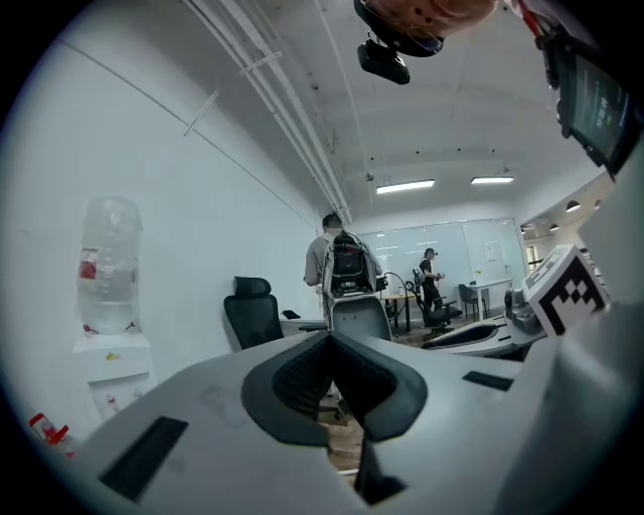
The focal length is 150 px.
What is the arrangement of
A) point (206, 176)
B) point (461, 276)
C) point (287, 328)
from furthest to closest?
point (461, 276), point (287, 328), point (206, 176)

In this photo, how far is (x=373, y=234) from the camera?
396.0cm

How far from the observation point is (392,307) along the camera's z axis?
2882mm

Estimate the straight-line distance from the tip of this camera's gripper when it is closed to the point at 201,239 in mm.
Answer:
1067

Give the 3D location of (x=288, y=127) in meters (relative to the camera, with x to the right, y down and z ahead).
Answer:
(-0.396, -1.404, 1.331)

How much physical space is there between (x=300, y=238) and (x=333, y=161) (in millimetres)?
1608

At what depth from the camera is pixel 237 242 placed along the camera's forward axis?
1.111 metres

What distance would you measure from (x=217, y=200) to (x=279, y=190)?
38.37 inches

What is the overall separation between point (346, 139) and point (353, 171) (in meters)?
0.827

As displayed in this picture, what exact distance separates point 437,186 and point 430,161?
1.088m

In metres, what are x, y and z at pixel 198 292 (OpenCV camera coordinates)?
(-0.764, 0.220, 0.752)

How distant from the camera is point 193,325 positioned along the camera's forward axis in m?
0.675

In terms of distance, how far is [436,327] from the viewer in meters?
2.105

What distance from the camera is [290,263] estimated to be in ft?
6.103

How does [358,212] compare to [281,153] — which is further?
[358,212]

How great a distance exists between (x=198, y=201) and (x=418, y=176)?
429.0 cm

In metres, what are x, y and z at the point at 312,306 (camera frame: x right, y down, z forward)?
(-0.190, 0.780, 2.272)

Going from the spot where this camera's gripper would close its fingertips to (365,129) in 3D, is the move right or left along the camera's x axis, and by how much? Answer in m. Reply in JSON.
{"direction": "right", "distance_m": 0.748}

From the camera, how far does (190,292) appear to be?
70.0cm

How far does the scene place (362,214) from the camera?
4.133 m

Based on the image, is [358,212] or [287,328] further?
[358,212]

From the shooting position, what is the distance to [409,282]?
230.7cm

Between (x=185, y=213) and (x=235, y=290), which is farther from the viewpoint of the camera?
(x=235, y=290)

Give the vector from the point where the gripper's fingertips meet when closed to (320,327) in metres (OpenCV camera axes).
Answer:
(-0.041, 0.500, 0.997)

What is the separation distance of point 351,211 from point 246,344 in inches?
161.57

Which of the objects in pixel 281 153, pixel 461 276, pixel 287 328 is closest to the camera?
pixel 287 328

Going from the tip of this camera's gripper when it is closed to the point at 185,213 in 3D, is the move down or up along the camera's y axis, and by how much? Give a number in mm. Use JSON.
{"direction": "up", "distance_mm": 307}
